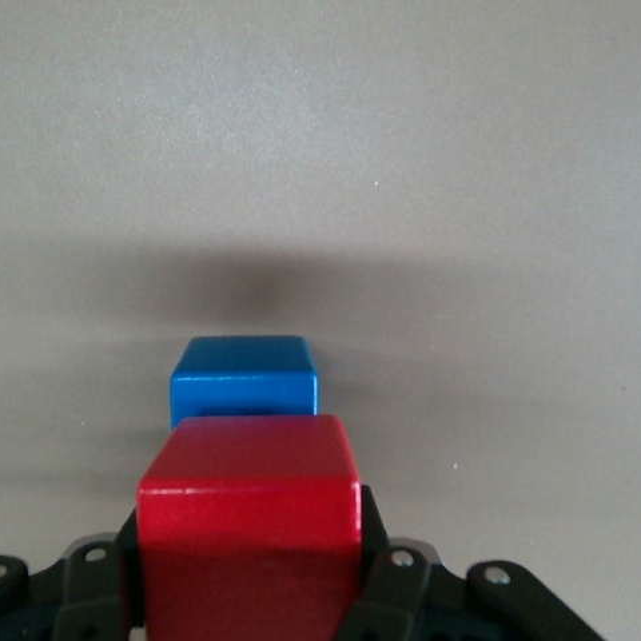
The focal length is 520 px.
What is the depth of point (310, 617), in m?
0.122
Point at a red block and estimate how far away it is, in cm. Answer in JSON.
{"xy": [249, 496], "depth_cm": 11.9}
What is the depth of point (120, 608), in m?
0.093
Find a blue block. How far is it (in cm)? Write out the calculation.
Pixel: (243, 379)
Edge pixels: (170, 384), (315, 369)
Size in pixels = sqrt((315 - 170)^2 + (384 - 369)^2) = 146 px
Physical size: about 4.8 cm
Depth = focal length * physical size / size in pixels = 520 * 4.8 / 146 = 17.1 cm
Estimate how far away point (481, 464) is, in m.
0.239
